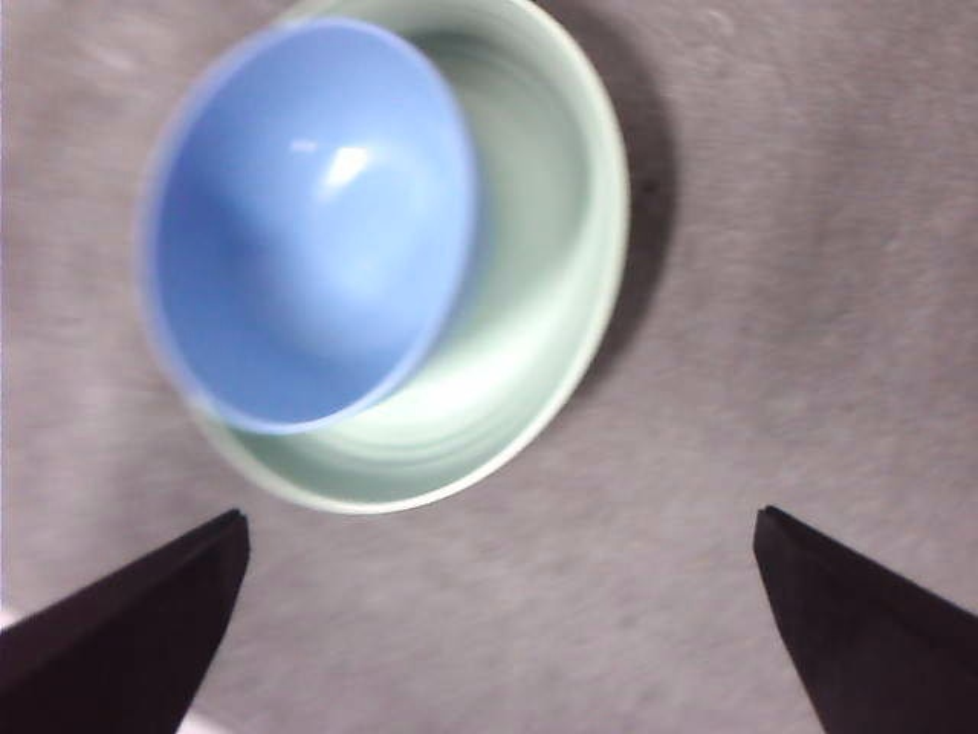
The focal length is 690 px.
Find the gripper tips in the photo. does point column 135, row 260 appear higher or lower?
In the photo, point column 135, row 260 appears higher than the gripper tips.
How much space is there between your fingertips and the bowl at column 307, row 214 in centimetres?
That's about 21.1 centimeters.
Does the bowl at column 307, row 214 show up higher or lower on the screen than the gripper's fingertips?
In the picture, the bowl at column 307, row 214 appears higher than the gripper's fingertips.
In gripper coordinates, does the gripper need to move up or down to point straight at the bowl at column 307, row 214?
It's up in the gripper's frame.
